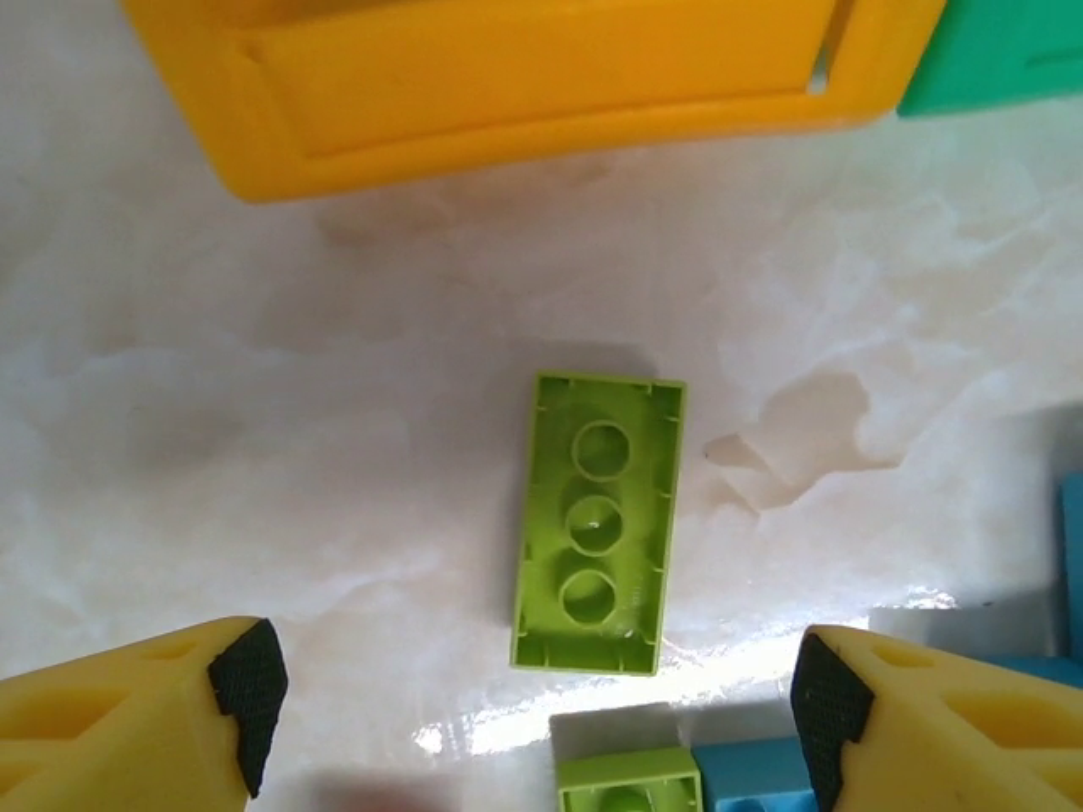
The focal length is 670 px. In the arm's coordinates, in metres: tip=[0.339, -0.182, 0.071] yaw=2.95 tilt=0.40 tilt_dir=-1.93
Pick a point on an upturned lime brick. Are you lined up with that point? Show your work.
Upturned lime brick: at (598, 521)
Where the gripper would land: (518, 549)
Error right in the picture ≈ 0.018 m
Error up in the picture ≈ 0.006 m
Picture right, in the arm's axes = (cos(yaw), sin(yaw)) = (cos(2.95), sin(2.95)) = (-0.982, 0.190)
Picture up, in the arm's axes = (-sin(yaw), cos(yaw)) = (-0.190, -0.982)
Move = error right × picture right + error up × picture up = 0.018 × (-0.982, 0.190) + 0.006 × (-0.190, -0.982) = (-0.019, -0.002) m
Target = tip + move = (0.339, -0.182) + (-0.019, -0.002) = (0.320, -0.184) m
Length of the move = √((-0.019)² + (-0.002)²) = 0.019 m
Lined up (within 0.02 m)? 0.019 < 0.02, so yes
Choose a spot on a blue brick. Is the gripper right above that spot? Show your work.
Blue brick: at (753, 782)
Where the gripper would land: (518, 549)
Error right in the picture ≈ 0.051 m
Error up in the picture ≈ -0.050 m
Picture right, in the arm's axes = (cos(yaw), sin(yaw)) = (cos(2.95), sin(2.95)) = (-0.982, 0.190)
Picture up, in the arm's axes = (-sin(yaw), cos(yaw)) = (-0.190, -0.982)
Move = error right × picture right + error up × picture up = 0.051 × (-0.982, 0.190) + (-0.050) × (-0.190, -0.982) = (-0.041, 0.059) m
Target = tip + move = (0.339, -0.182) + (-0.041, 0.059) = (0.298, -0.123) m
Length of the move = √((-0.041)² + 0.059²) = 0.072 m
Lined up (within 0.02 m)? 0.072 ≥ 0.02, so no
